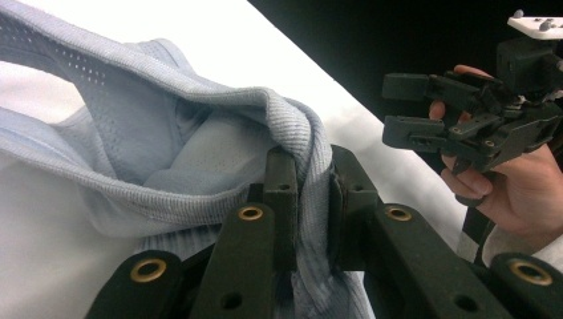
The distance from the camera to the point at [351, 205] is 7.9 centimetres.
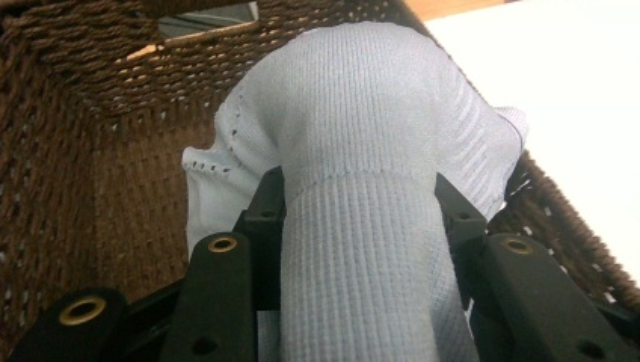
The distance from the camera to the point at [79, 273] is 21.3 centimetres.
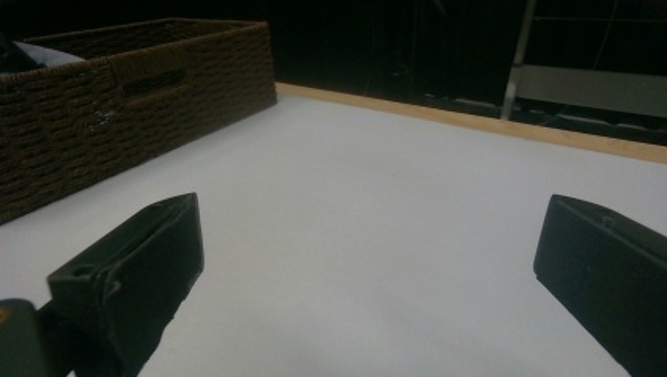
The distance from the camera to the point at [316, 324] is 21.0 centimetres.
